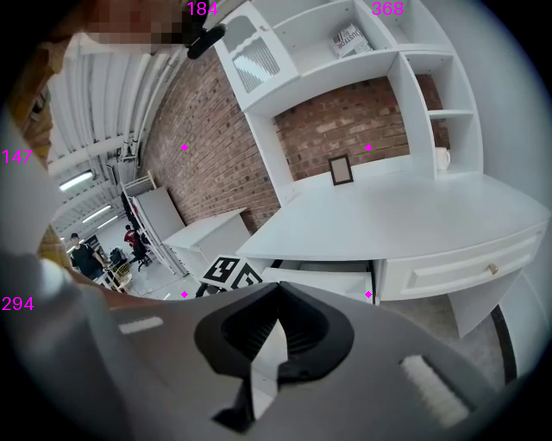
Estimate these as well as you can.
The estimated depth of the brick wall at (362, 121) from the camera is 530 millimeters.
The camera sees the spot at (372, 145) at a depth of 569 millimeters.
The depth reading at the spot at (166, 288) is 1627 millimeters.
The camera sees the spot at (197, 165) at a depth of 1232 millimeters.
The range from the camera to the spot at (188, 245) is 752 millimeters.
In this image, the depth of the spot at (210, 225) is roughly 1043 millimeters.
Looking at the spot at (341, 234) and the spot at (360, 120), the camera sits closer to the spot at (341, 234).
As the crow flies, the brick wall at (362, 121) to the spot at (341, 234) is 677 millimeters.
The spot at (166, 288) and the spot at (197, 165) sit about 2093 millimeters from each other.
